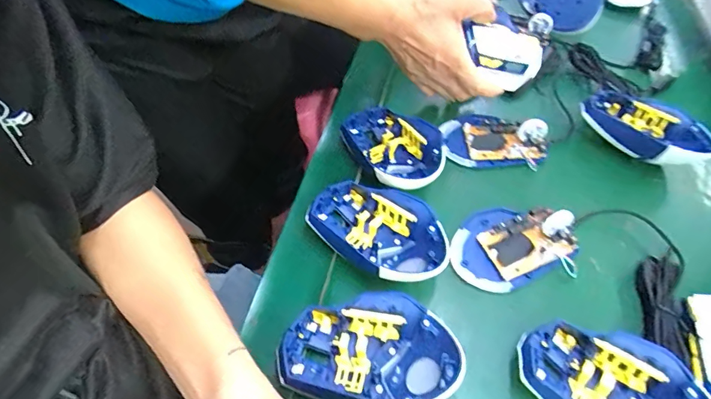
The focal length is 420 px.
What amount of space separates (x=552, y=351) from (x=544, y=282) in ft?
0.201

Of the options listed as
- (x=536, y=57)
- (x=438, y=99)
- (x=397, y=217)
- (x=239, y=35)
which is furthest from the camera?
(x=239, y=35)

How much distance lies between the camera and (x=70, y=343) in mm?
286

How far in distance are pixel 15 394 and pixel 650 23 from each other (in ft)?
2.457

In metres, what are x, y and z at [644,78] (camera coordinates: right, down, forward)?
(0.353, -0.147, 0.500)

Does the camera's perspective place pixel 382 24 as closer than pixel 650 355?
No

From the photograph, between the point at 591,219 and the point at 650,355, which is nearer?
the point at 650,355

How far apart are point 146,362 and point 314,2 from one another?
0.307 metres

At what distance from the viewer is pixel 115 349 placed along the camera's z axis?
312 millimetres

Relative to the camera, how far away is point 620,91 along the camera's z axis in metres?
0.440

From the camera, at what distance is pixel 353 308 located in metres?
0.304

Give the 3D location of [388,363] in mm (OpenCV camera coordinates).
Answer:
(24, 116, 305)

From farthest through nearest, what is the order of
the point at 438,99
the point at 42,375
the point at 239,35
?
the point at 239,35 → the point at 438,99 → the point at 42,375

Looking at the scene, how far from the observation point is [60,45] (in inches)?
9.50

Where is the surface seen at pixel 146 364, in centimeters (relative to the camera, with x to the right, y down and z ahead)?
(-15.2, 12.0, 31.9)

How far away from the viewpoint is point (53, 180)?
26.9cm

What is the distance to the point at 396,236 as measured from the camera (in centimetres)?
36.3

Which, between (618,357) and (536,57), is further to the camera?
(536,57)

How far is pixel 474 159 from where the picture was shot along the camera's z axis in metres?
0.419

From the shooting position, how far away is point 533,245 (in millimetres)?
357

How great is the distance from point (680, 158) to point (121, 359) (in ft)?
1.624

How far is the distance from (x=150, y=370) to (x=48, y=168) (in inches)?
6.19

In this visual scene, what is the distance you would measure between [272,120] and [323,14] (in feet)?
1.304
